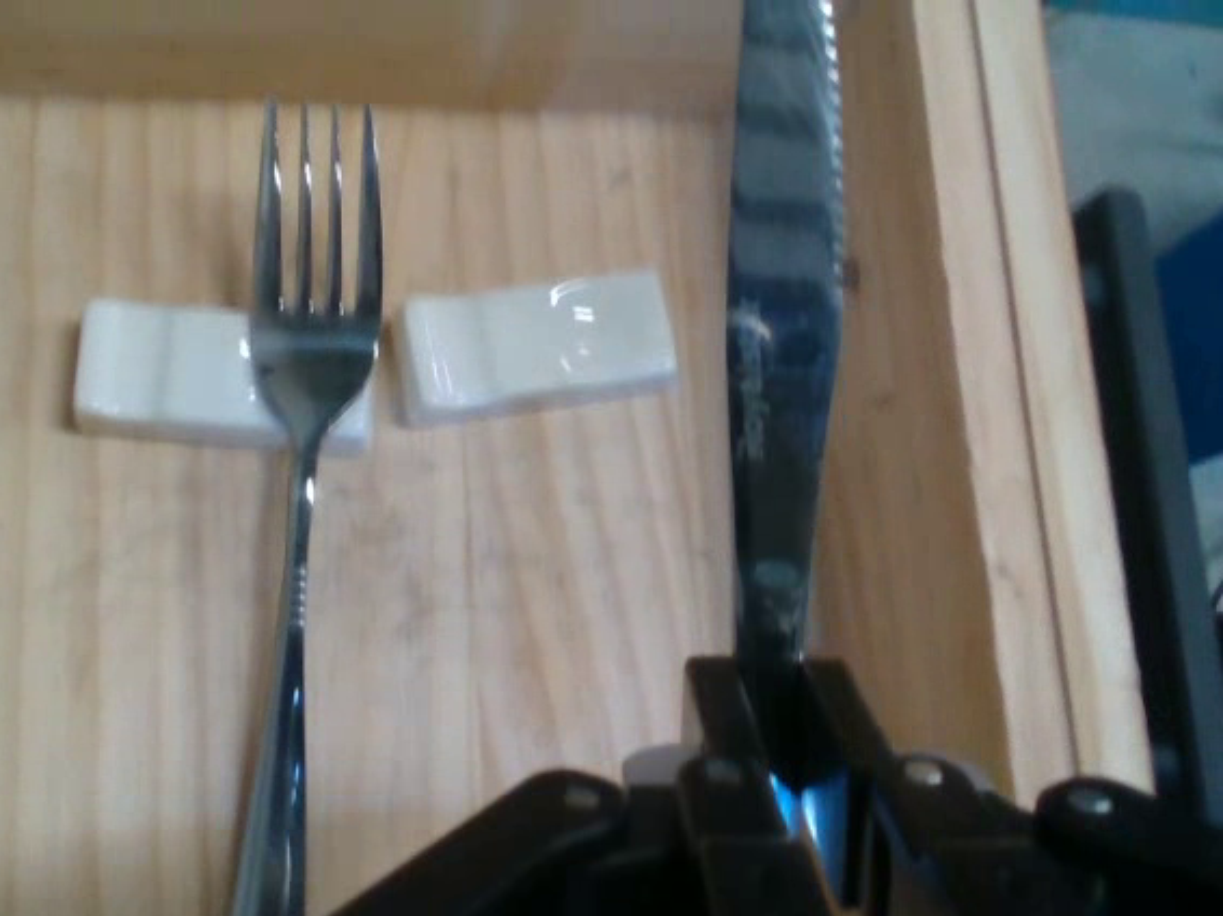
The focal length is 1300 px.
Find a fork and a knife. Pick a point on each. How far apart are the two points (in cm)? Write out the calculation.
Fork: at (303, 508), depth ≈ 34.0 cm
Knife: at (783, 411), depth ≈ 17.0 cm
Difference across the image ≈ 9.3 cm
Depth difference = 34.0 - 17.0 = 17.0 cm
Straight-line distance = √(difference across the image² + depth difference²) = √(9.3² + 17.0²) = 19.4 cm
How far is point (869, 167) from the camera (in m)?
0.344
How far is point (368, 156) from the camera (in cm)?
35.9
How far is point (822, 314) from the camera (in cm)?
16.7
